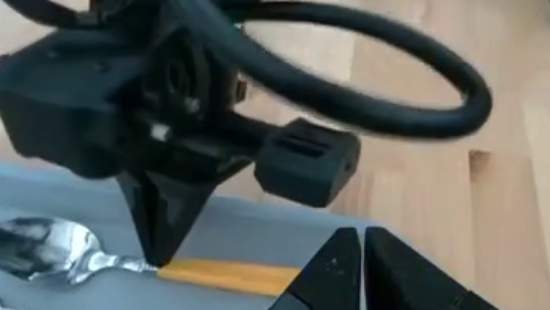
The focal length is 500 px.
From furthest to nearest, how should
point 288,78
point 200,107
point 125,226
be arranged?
point 125,226 → point 200,107 → point 288,78

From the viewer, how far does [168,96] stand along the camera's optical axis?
19.1cm

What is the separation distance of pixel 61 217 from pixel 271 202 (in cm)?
13.0

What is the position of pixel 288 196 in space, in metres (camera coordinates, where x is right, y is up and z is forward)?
(0.006, -0.016, 0.195)

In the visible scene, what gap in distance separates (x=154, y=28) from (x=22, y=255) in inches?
7.25

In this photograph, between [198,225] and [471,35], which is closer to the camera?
[198,225]

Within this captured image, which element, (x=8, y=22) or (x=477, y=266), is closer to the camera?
(x=477, y=266)

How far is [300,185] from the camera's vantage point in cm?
19.0

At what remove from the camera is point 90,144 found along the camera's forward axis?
169 mm

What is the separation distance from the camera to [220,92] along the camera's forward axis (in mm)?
215

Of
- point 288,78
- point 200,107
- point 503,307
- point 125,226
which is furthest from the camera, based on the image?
point 125,226

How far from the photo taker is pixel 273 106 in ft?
1.248

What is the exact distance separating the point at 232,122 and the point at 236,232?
3.94 inches

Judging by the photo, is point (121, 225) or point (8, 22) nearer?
point (121, 225)

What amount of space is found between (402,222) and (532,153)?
4.75 inches

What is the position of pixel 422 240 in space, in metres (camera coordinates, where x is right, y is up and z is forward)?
(0.094, -0.054, 0.303)

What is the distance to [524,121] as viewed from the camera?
0.367 meters

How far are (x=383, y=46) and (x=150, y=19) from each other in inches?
10.86

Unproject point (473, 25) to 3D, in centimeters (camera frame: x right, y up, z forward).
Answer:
(18.2, 11.9, 44.2)

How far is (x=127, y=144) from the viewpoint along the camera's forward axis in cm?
17.8

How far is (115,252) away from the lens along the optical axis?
29.7 cm

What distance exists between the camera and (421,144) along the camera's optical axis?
353 mm

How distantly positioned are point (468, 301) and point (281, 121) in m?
0.304
